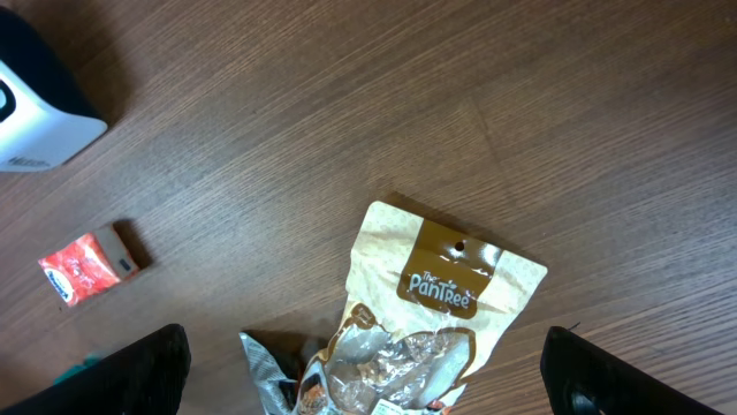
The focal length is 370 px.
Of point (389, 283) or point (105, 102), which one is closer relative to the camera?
point (389, 283)

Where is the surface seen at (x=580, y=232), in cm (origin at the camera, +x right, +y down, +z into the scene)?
(17.1, 2.0, 29.4)

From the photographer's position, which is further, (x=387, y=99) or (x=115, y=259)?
(x=115, y=259)

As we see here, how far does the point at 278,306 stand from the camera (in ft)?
1.139

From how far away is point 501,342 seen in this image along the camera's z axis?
0.325 m

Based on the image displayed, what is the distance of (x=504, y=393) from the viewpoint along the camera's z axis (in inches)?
13.27

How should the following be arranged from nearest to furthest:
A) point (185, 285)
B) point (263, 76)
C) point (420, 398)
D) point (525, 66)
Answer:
point (525, 66)
point (263, 76)
point (420, 398)
point (185, 285)

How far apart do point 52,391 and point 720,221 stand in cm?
38.6

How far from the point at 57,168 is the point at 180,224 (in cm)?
12.8

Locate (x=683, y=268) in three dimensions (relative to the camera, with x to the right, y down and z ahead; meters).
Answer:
(0.250, 0.048, 0.289)

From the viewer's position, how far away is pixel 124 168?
1.099 ft

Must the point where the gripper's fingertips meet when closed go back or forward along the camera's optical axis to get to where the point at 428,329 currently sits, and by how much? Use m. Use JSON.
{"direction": "forward", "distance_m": 0.200}

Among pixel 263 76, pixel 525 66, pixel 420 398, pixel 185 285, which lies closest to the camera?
pixel 525 66

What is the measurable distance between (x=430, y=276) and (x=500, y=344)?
3.99 inches

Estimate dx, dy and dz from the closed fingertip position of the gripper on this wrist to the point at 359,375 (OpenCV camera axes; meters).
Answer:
(-0.004, 0.109, 0.224)

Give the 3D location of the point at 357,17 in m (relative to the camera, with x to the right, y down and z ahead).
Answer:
(-0.006, -0.141, 0.279)

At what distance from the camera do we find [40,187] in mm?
352

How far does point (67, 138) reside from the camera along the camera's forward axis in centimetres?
30.6

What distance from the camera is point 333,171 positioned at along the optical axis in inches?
12.18

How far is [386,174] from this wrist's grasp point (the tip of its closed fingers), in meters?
0.219

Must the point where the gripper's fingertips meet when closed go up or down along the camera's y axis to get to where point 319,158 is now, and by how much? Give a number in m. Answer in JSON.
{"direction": "up", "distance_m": 0.074}

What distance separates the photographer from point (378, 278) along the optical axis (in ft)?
0.961

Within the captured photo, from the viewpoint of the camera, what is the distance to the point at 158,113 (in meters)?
0.318

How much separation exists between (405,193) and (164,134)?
8.44 inches

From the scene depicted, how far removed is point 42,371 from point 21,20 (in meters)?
0.358

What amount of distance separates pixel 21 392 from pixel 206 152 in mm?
372
